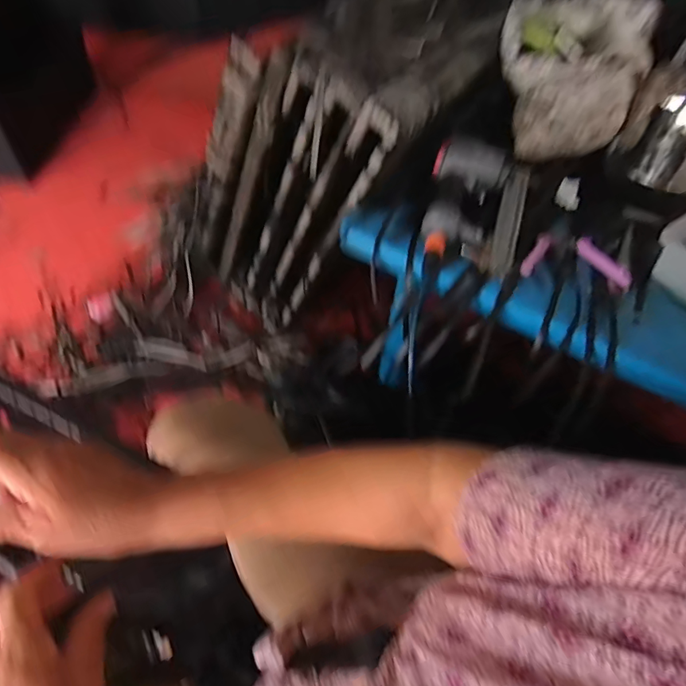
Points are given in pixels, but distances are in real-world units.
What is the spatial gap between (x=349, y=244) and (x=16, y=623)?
59.6 cm

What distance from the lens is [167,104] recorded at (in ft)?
5.61

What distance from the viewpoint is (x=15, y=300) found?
1220 millimetres

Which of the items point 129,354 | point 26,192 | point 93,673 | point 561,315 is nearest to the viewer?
point 93,673

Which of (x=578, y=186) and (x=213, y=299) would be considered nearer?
(x=578, y=186)

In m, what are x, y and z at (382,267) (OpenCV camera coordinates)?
(0.058, -0.114, 0.698)

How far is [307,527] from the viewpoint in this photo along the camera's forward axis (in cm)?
34.1

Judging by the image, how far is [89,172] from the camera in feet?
5.11

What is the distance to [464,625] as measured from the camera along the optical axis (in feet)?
0.87

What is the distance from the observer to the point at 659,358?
625 millimetres

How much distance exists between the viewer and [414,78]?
67.3 cm

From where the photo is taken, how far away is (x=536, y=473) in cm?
27.9

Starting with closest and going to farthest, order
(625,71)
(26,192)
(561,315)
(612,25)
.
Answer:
(561,315) → (625,71) → (612,25) → (26,192)

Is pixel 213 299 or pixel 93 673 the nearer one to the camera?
pixel 93 673

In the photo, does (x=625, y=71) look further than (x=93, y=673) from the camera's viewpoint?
Yes

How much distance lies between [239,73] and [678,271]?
726mm

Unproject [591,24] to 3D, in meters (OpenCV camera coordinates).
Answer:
(0.411, -0.528, 0.796)

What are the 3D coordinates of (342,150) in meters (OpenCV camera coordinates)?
(-0.002, -0.298, 0.716)

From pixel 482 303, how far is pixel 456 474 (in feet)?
1.20

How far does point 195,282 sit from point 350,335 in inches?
17.23

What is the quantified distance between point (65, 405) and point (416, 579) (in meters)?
0.93

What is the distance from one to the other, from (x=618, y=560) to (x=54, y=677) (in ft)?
1.08

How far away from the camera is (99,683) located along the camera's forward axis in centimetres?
29.2
